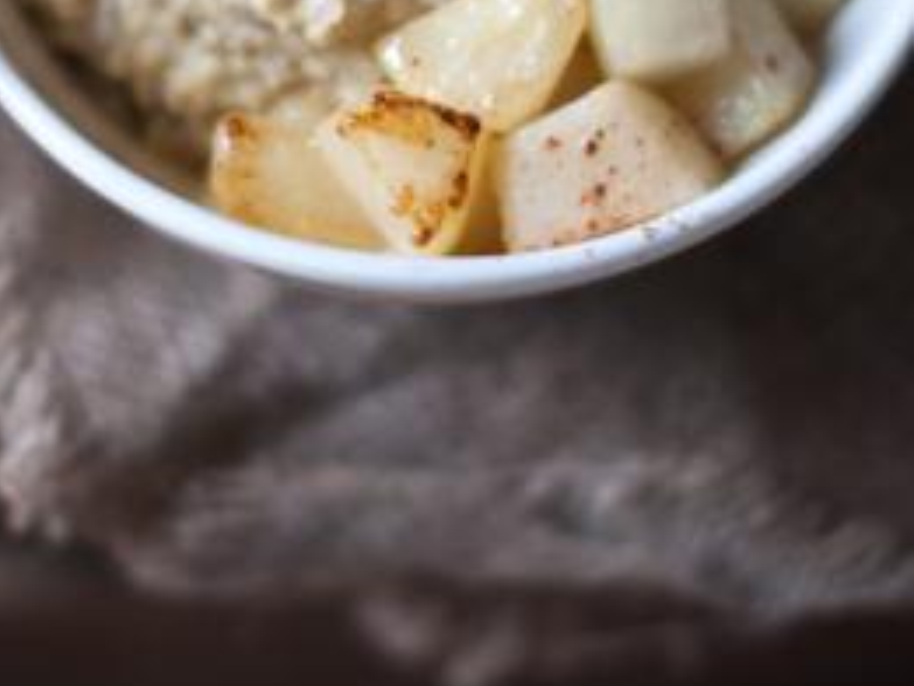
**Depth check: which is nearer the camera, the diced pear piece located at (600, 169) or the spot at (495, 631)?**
The diced pear piece located at (600, 169) is in front.

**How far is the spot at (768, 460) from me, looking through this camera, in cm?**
It's 50.8 cm away.

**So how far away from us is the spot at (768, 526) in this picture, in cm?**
Approximately 51.4 cm.

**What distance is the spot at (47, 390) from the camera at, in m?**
It's 0.505 m away.

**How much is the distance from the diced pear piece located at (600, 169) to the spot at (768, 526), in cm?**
roughly 10.3 cm

